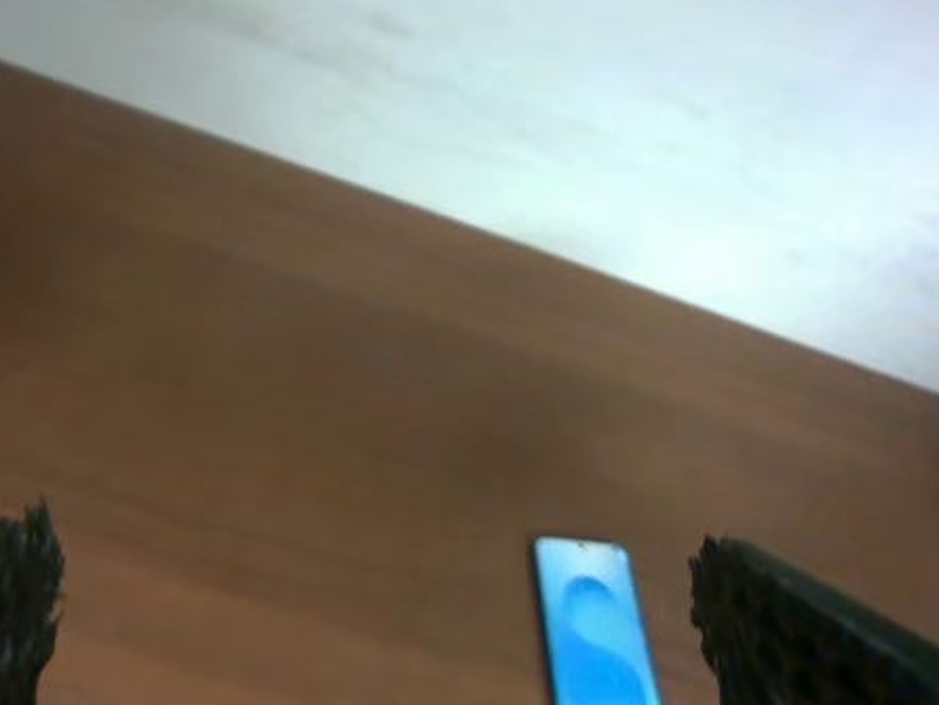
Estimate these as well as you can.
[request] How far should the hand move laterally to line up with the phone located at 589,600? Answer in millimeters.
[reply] right: 138
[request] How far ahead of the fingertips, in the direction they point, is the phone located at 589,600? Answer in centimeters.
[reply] 27.4
